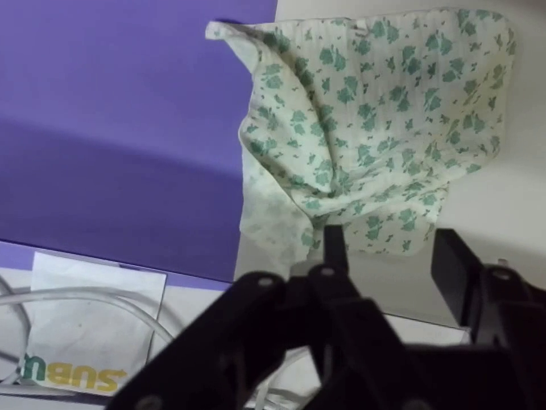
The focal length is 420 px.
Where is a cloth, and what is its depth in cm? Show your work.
Position in the image: (388, 114)
Opposite edges: (241, 148), (504, 132)
Apparent size = √((504 - 241)² + (148 - 132)²) = 263 px
Real size ≈ 27.7 cm
Distance = focal length · real size / apparent size = 420 · 27.7 / 263 = 44.2 cm
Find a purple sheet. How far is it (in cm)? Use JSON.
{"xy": [92, 85], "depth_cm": 38.0}
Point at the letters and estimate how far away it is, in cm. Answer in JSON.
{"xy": [72, 372], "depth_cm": 45.1}
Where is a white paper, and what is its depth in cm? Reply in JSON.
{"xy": [92, 319], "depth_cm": 43.8}
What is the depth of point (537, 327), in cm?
9.4
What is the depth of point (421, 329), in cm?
51.4
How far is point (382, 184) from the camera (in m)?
0.444
